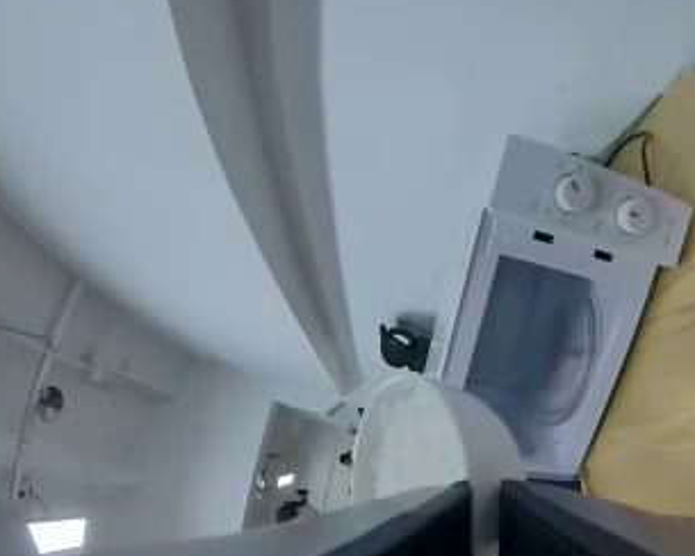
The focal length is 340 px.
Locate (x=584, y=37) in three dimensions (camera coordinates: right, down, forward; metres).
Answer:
(0.320, -0.390, 0.392)

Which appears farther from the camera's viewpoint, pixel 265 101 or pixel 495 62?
pixel 265 101

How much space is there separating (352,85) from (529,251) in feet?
1.665

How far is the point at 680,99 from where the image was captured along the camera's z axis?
1.076ft

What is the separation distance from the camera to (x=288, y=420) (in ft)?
15.997

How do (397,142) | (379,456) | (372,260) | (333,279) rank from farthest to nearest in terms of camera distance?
(333,279) → (372,260) → (397,142) → (379,456)

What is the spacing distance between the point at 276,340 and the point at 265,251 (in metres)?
1.025

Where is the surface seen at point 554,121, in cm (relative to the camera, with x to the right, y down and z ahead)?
(35.6, -30.5, 53.4)

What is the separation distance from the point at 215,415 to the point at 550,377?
3489 mm

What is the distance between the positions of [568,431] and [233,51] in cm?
88.9

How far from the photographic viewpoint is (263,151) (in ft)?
2.908

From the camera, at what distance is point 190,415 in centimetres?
335.8

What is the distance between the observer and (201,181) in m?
0.822

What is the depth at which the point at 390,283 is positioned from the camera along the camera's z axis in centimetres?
134.2

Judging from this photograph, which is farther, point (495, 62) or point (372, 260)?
point (372, 260)

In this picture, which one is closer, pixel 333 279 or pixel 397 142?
pixel 397 142

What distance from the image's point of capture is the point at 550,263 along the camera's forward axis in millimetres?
349

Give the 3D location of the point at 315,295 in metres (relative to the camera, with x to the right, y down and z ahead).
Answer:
(-0.147, 0.077, 1.654)

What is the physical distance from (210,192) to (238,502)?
10.270ft

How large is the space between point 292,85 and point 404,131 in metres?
0.250

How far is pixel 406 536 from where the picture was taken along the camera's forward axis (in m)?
0.065

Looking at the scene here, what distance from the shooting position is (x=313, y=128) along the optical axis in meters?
0.800

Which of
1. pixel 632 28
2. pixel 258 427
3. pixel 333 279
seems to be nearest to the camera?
pixel 632 28
